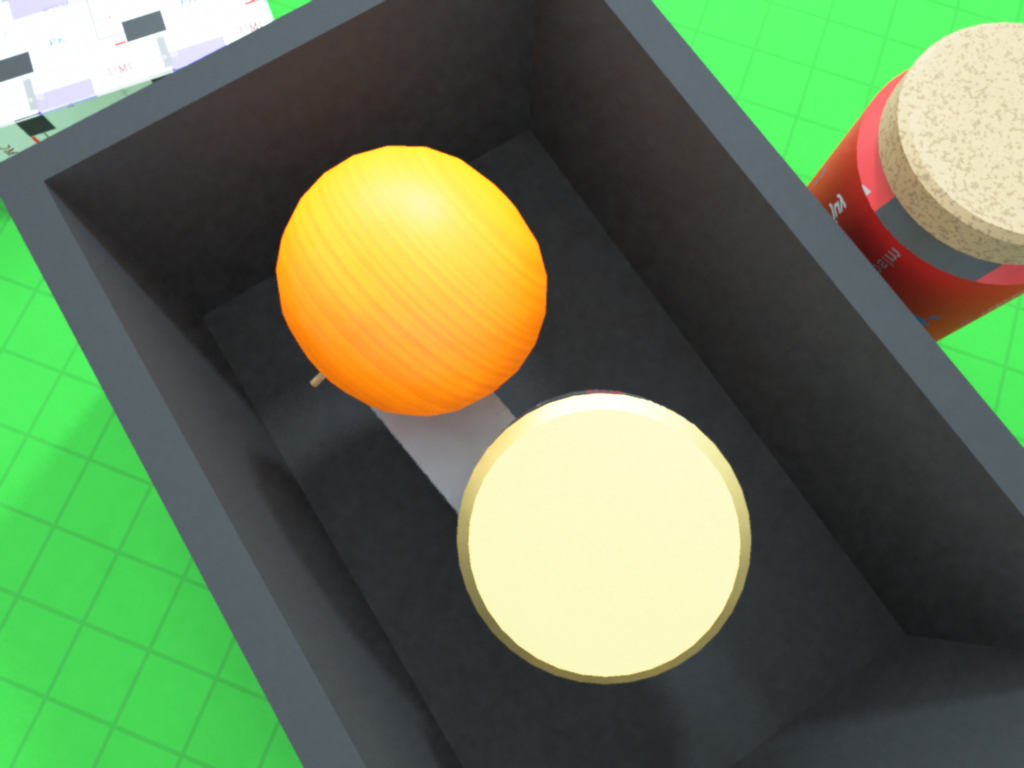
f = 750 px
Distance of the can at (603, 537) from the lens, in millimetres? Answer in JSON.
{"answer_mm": 213}
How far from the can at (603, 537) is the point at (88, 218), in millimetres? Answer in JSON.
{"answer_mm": 193}
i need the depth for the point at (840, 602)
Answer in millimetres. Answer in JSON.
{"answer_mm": 303}
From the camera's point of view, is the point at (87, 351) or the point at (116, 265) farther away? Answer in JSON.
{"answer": "point at (116, 265)"}
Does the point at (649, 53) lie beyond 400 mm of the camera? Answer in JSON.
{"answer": false}
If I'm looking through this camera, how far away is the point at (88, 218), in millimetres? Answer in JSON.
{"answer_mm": 242}
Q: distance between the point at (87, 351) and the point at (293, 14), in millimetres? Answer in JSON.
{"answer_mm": 121}
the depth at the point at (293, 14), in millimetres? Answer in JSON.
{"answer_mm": 234}
